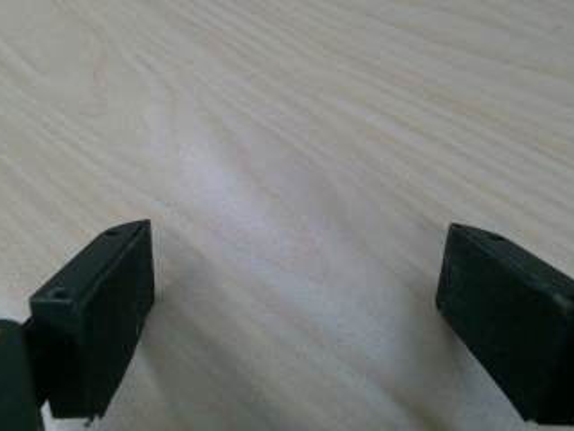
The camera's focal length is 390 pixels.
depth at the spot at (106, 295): 2.6 inches
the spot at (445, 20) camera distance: 6.6 inches
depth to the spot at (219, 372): 3.7 inches
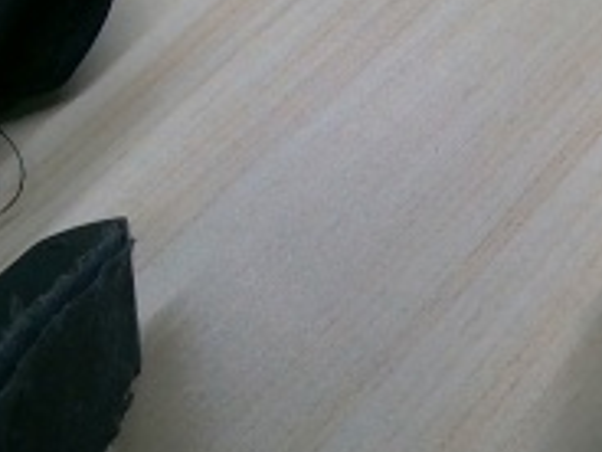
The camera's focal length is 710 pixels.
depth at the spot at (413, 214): 4.5 inches
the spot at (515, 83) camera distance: 5.0 inches
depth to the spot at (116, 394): 3.5 inches
